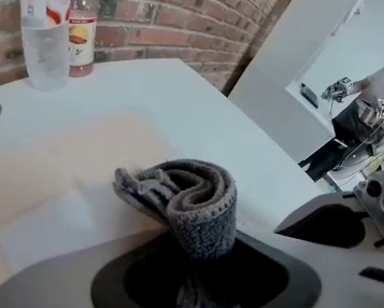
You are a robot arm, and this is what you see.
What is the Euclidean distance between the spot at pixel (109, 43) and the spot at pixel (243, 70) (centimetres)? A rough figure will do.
Best guess: 93 cm.

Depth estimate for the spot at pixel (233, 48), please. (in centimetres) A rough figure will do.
The depth is 68 cm.

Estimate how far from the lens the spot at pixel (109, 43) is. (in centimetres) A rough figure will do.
30 cm or so.

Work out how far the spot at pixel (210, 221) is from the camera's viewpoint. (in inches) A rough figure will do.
I'd say 3 in.

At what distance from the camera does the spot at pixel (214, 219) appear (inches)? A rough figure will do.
Depth: 3 in.

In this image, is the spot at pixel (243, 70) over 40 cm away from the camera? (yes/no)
yes

